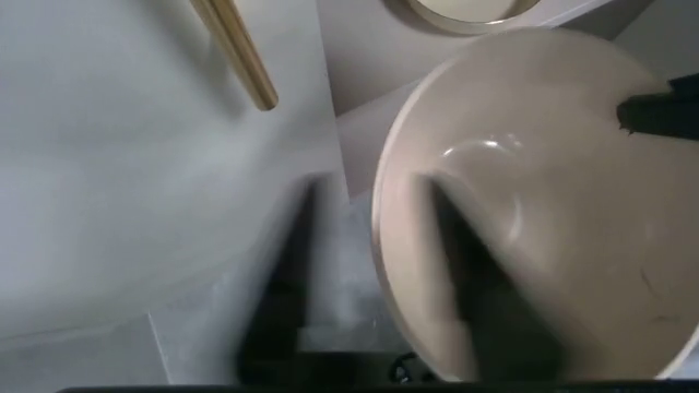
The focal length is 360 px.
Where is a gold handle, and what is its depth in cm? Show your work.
Position in the image: (236, 49)
Edges: (226, 57), (252, 41)
Size in pixels = √((252 - 226)² + (57 - 41)²) = 31 px
True size ≈ 1.1 cm
Depth = focal length × true size / size in pixels = 360 × 1.1 / 31 = 12.8 cm
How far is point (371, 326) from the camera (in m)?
0.635
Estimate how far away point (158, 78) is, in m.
0.150
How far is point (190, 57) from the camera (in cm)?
14.8
